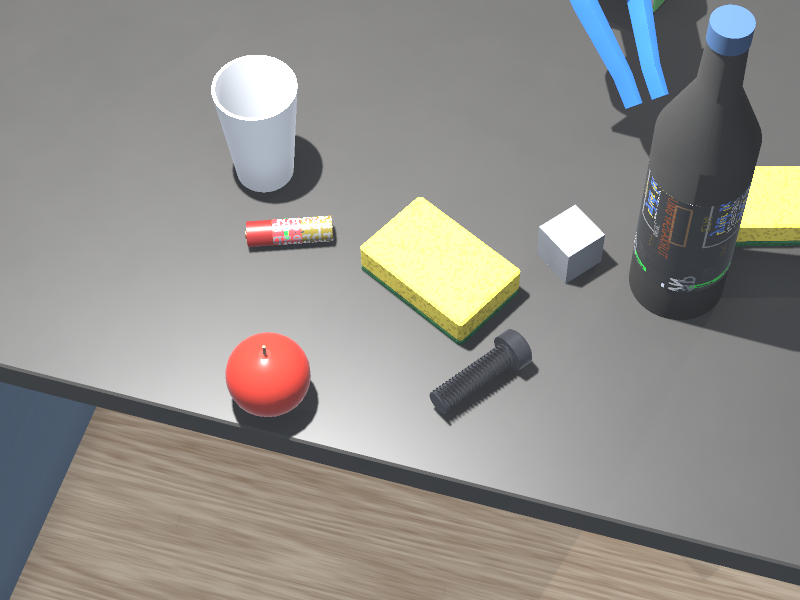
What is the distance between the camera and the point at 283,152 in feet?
4.456

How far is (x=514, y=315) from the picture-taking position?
4.349 feet

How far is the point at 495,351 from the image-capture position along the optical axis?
1279 mm

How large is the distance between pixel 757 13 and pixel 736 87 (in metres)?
0.403

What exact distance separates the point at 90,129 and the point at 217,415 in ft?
1.021

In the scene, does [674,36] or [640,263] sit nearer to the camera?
[640,263]

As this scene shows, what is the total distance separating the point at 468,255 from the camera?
1320 mm

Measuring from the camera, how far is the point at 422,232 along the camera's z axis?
1.333m

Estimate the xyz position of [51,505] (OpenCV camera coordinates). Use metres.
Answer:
(-0.445, 0.262, 2.131)

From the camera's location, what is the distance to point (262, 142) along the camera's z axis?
1.332 meters

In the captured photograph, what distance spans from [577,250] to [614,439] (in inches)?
6.11

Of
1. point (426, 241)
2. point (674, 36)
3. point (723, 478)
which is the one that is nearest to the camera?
point (723, 478)

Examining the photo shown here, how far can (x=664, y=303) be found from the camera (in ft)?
4.286

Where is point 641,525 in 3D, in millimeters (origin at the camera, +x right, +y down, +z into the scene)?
(177, 165, 1223)

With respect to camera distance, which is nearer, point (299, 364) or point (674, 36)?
point (299, 364)

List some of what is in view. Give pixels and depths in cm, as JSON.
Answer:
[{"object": "battery", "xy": [289, 231], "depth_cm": 135.1}, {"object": "bolt", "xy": [483, 370], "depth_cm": 126.9}]

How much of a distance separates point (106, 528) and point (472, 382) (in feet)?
3.201

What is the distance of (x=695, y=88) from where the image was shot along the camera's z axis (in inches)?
45.03
